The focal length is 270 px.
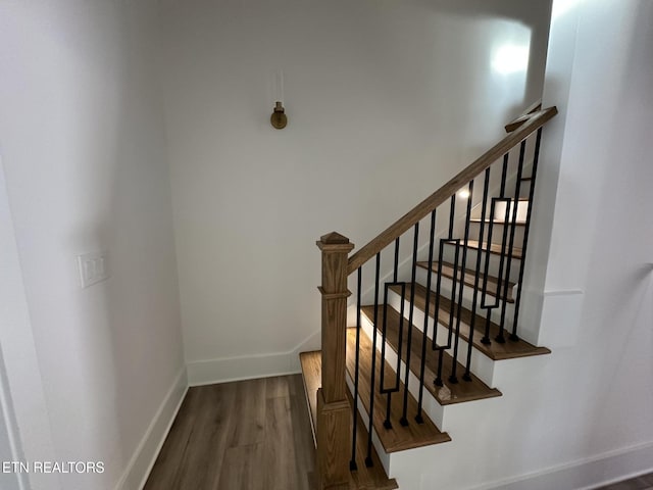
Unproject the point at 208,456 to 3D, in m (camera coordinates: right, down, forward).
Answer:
(-0.66, 1.18, 1.49)

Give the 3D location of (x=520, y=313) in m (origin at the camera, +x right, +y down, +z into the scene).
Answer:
(0.98, 0.35, 1.36)

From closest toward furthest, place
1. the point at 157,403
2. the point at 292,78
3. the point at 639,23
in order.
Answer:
the point at 639,23, the point at 157,403, the point at 292,78

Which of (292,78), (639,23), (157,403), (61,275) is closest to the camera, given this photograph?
(61,275)

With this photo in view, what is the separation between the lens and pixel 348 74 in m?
1.99

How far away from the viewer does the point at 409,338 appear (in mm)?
1229

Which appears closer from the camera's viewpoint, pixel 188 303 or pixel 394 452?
pixel 394 452

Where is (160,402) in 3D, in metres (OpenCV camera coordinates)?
(-0.99, 0.94, 1.59)

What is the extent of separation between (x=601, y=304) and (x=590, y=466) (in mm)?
965

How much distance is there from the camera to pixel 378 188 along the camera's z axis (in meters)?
2.16

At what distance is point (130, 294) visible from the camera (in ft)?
4.27

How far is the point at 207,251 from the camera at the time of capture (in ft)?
6.50

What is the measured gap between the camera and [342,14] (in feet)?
6.26

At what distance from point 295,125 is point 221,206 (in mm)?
799

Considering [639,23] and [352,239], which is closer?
[639,23]

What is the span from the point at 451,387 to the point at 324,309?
0.75 m

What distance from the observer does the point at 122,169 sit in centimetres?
128

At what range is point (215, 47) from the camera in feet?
5.90

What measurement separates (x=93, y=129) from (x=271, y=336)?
169cm

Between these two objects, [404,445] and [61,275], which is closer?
[61,275]

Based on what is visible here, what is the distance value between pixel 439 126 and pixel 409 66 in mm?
505

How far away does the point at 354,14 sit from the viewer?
6.32 feet

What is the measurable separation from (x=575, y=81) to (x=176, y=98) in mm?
2180
